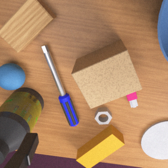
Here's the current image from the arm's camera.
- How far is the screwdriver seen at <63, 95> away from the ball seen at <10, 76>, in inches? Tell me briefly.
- That's roughly 3.2 inches.
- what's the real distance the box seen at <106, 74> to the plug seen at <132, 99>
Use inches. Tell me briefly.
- The distance is about 3.6 inches.
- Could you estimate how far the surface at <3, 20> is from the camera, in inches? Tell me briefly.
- It's roughly 10.0 inches from the lens.
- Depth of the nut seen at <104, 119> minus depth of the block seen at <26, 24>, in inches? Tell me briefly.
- Just about 3.1 inches.
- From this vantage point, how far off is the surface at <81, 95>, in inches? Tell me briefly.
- 11.7 inches or so.
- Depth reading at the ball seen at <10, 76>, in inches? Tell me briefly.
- Estimated at 9.9 inches.
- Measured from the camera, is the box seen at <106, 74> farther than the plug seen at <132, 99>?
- No.
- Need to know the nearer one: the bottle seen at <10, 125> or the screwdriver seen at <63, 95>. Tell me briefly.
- The bottle is closer to the camera.
